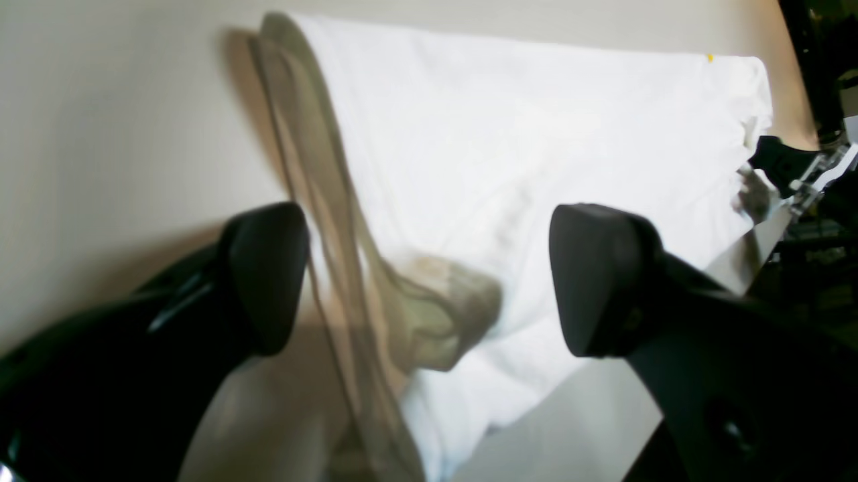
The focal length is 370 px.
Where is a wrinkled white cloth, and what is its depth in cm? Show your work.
Location: (486, 129)
Endpoints: (482, 437), (519, 41)
Apparent size = √((519 − 482)² + (437 − 41)²) = 398 px
Actual size ≈ 20.3 cm
Distance from the camera = focal length × actual size / apparent size = 370 × 20.3 / 398 = 18.9 cm
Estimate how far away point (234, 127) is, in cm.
11.7
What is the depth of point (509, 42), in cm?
19.6
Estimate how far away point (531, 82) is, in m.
0.204
